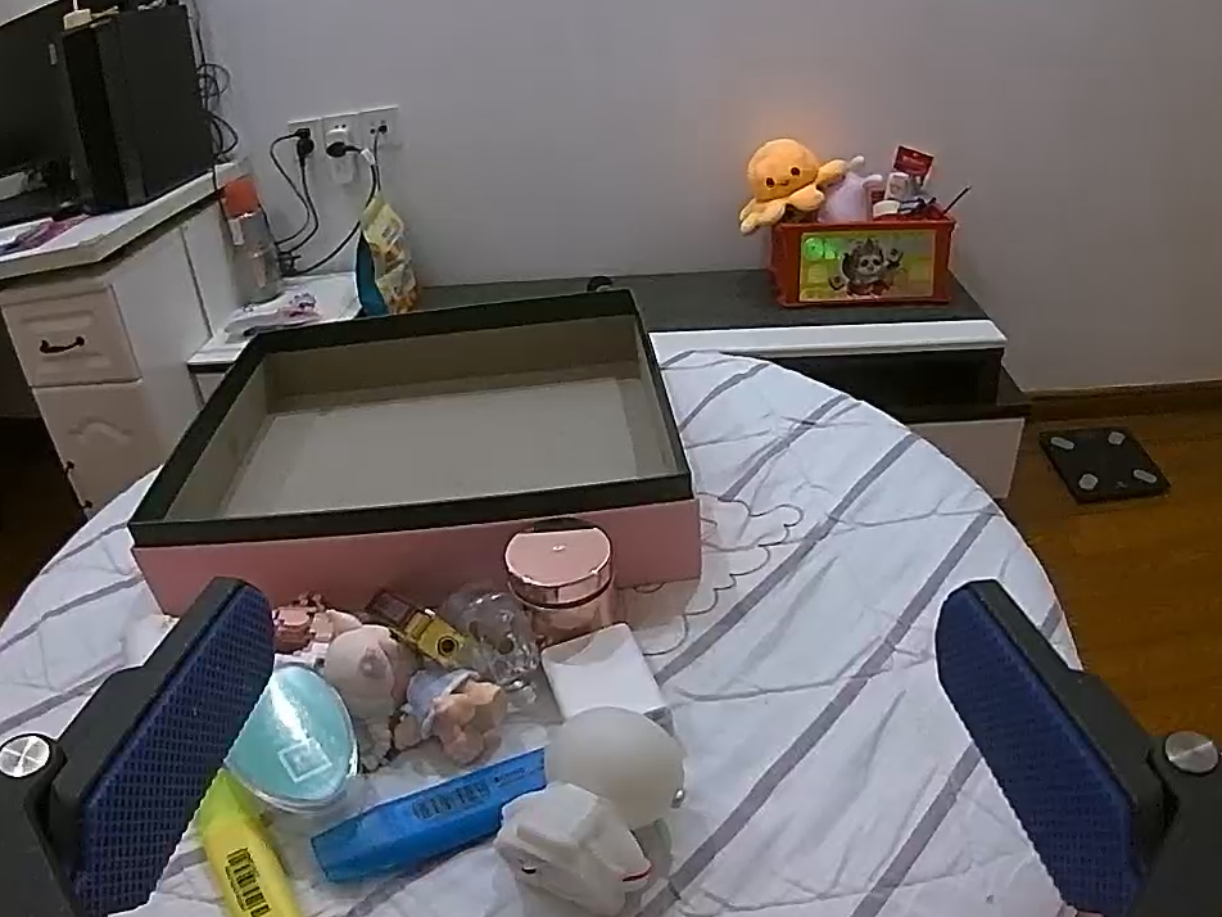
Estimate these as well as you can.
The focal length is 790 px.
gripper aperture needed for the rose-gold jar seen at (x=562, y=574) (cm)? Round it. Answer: Roughly 4 centimeters
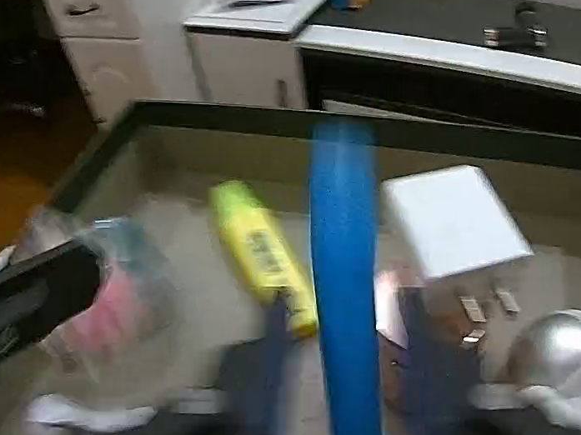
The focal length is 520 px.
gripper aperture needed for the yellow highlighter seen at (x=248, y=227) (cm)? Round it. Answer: Roughly 3 centimeters
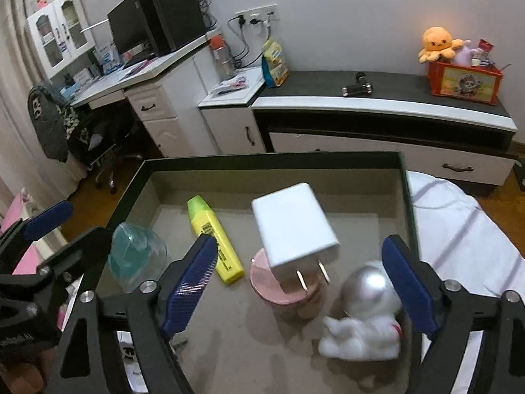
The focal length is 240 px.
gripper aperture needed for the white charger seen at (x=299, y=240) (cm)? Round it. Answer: Roughly 4 centimeters
